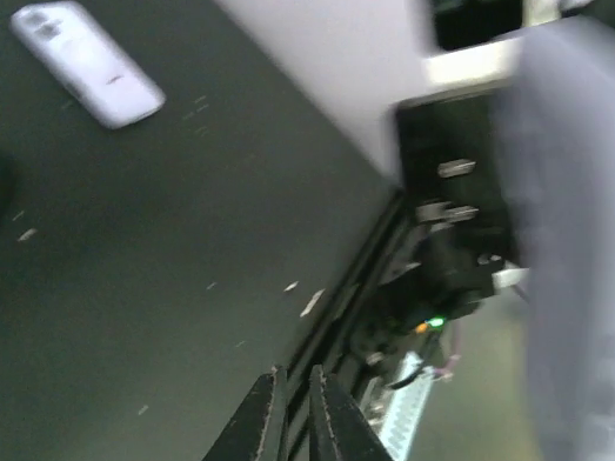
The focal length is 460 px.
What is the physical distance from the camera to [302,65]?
2.559ft

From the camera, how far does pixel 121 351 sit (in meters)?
0.348

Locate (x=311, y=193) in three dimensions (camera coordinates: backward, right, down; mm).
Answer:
(-603, 4, -48)

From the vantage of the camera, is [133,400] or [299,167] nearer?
[133,400]

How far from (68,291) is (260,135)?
0.327m

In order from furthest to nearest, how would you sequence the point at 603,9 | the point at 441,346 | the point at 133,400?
the point at 441,346 > the point at 133,400 > the point at 603,9

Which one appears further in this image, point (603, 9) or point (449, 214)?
point (603, 9)

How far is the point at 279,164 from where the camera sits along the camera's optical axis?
0.595m

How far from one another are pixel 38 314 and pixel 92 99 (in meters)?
0.223

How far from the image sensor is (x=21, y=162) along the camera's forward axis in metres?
0.376

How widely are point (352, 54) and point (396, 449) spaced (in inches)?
22.59

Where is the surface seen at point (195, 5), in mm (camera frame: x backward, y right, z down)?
(-665, -162, -325)

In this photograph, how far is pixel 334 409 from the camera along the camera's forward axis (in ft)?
0.238

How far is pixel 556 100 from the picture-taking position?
0.083 meters

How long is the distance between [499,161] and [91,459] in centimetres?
30.6

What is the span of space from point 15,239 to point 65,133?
0.401 feet

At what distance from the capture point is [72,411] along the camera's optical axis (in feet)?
1.007

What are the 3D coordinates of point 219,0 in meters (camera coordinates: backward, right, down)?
(-0.714, -0.137, -0.356)

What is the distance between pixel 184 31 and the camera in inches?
24.16

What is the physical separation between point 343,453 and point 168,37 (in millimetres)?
623

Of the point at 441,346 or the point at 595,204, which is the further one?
the point at 441,346

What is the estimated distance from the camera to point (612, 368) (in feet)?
0.253

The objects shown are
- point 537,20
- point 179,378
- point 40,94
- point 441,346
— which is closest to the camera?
point 537,20
